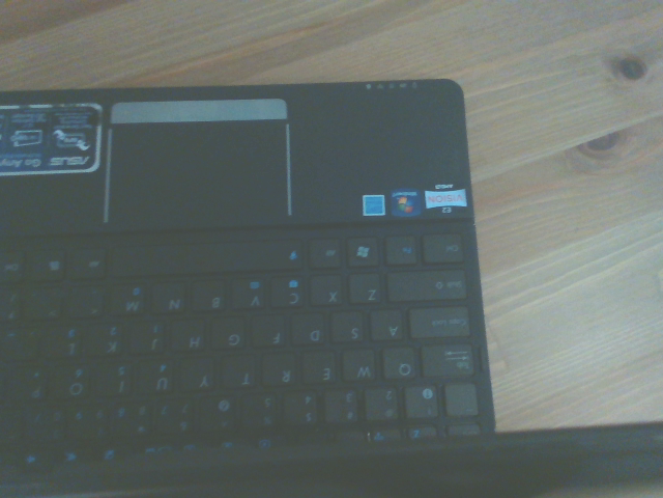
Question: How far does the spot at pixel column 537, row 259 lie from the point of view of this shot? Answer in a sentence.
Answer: From the lens, the spot at pixel column 537, row 259 is about 31.4 centimetres away.

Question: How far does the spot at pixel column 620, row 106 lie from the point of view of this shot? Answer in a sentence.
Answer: From the lens, the spot at pixel column 620, row 106 is about 33.1 centimetres away.

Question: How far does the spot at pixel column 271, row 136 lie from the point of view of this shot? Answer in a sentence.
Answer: From the lens, the spot at pixel column 271, row 136 is about 30.8 centimetres away.

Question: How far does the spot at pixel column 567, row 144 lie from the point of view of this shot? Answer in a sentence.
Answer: From the lens, the spot at pixel column 567, row 144 is about 32.5 centimetres away.

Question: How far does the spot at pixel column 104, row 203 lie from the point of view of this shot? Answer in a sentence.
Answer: From the lens, the spot at pixel column 104, row 203 is about 29.7 centimetres away.

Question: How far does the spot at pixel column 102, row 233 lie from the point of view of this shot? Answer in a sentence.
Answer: From the lens, the spot at pixel column 102, row 233 is about 29.4 centimetres away.

